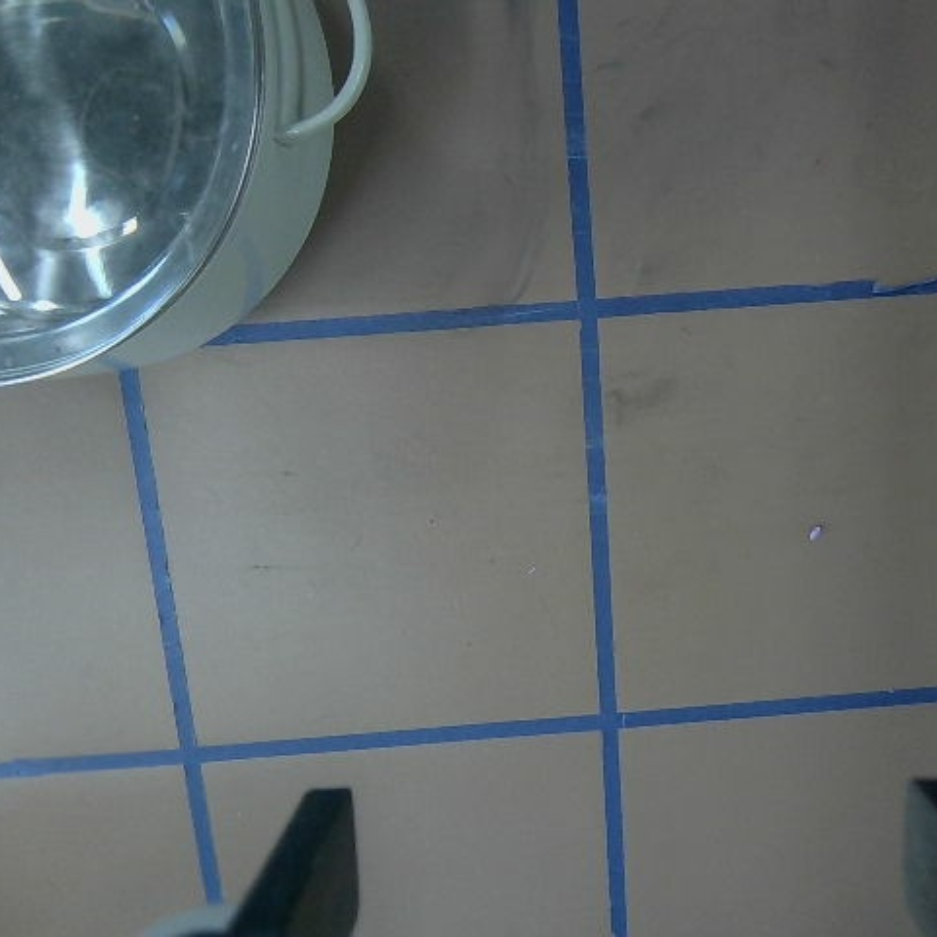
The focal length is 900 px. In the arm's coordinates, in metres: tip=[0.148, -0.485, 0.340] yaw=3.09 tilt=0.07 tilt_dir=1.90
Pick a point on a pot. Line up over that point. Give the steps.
Pot: at (127, 151)
Where the gripper would land: (562, 477)
Offset right in the image ≈ -0.176 m
Offset up in the image ≈ 0.156 m
Image right, in the arm's axes = (cos(yaw), sin(yaw)) = (cos(3.09), sin(3.09)) = (-0.999, 0.052)
Image up, in the arm's axes = (-sin(yaw), cos(yaw)) = (-0.052, -0.999)
Move = offset right × image right + offset up × image up = -0.176 × (-0.999, 0.052) + 0.156 × (-0.052, -0.999) = (0.168, -0.165) m
New position = tip + move = (0.148, -0.485) + (0.168, -0.165) = (0.316, -0.650) m
Distance to move = √(0.168² + (-0.165)²) = 0.235 m
Already lined up (within 0.02 m)? 0.235 ≥ 0.02, so no
